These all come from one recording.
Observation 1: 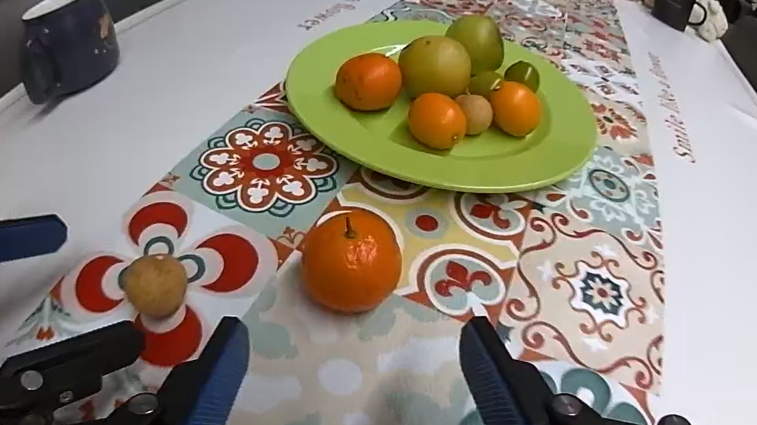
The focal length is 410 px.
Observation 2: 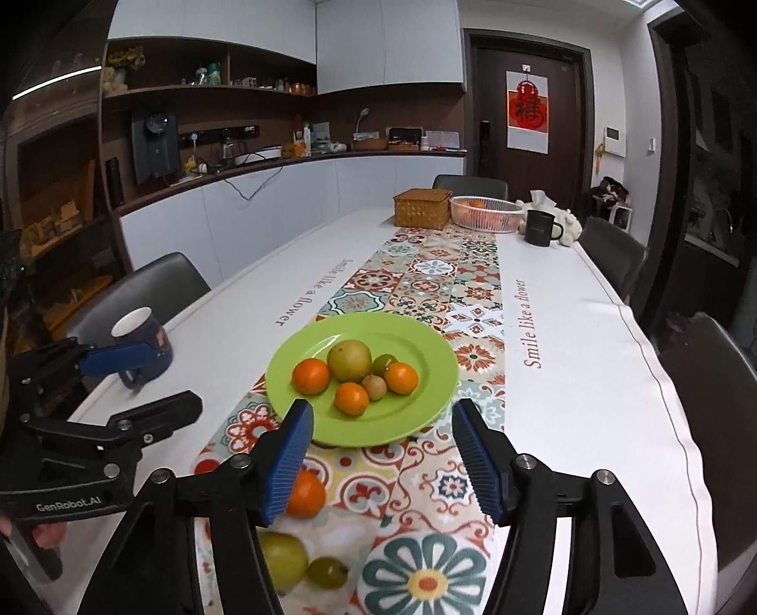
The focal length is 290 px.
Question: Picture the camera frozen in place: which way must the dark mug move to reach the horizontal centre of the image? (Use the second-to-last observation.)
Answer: right

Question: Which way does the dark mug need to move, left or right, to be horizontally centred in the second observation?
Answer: left

